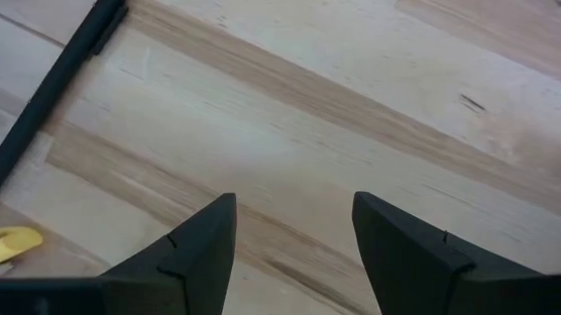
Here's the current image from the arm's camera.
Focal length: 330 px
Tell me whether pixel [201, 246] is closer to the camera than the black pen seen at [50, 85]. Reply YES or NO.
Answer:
YES
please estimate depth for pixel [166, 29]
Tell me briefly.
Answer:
Depth: 6.5 inches.
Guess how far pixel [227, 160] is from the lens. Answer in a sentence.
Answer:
I'd estimate 6.4 inches.
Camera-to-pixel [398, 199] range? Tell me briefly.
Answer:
Somewhere near 6.2 inches.
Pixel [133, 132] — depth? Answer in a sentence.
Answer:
The depth is 6.5 inches.
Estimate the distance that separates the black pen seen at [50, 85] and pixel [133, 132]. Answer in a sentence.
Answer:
I get 1.9 inches.
